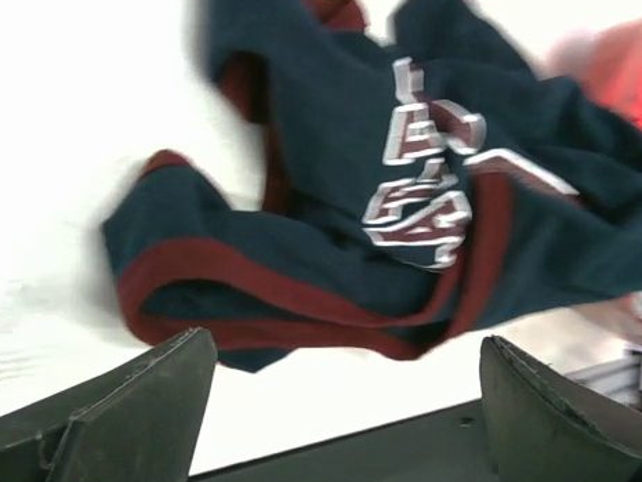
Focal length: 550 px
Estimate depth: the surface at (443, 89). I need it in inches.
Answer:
12.5
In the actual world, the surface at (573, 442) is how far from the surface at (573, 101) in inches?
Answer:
13.9
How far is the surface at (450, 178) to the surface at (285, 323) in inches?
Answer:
4.5
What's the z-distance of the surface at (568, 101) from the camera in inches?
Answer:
14.7
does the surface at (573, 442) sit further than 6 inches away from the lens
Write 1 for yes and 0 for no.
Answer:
0
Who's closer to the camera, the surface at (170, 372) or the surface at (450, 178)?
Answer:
surface at (170, 372)
